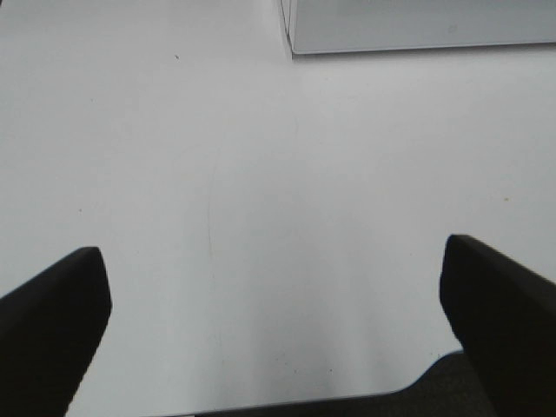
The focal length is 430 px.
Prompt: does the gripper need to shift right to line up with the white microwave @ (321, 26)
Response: Yes

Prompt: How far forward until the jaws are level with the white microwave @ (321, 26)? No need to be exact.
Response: Approximately 0.40 metres

